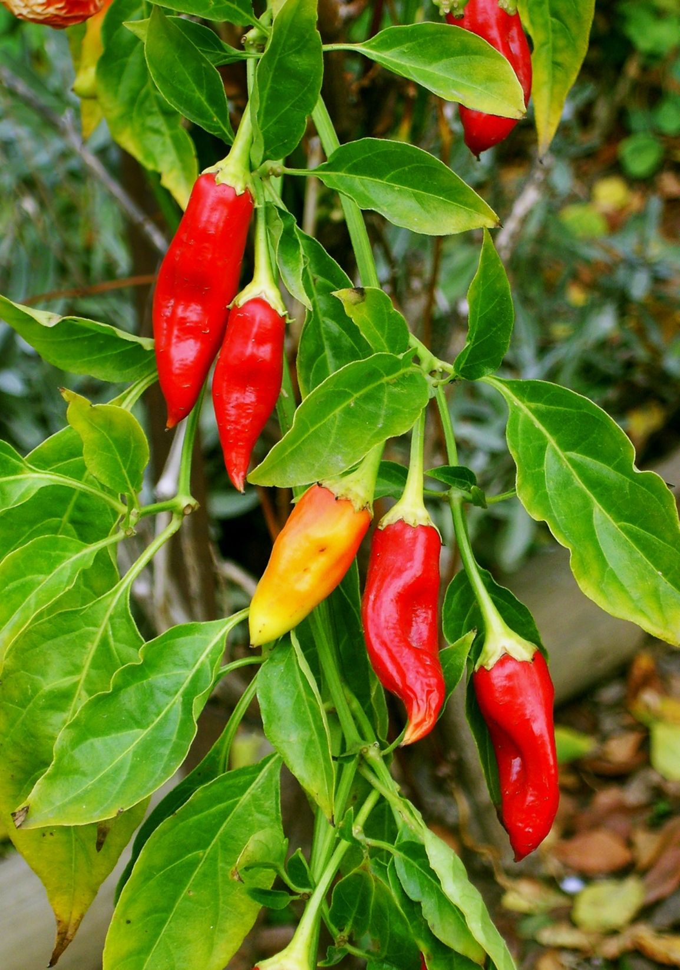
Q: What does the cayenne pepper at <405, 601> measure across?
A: The breadth of the cayenne pepper at <405, 601> is about 2.3 cm.
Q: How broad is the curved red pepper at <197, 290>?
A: Side to side, the width of the curved red pepper at <197, 290> is about 2.4 cm.
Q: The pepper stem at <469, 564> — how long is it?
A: The length of the pepper stem at <469, 564> is about 8.6 cm.
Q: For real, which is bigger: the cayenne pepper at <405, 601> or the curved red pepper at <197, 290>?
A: Going by longest dimension, the larger of the cayenne pepper at <405, 601> and the curved red pepper at <197, 290> is the cayenne pepper.
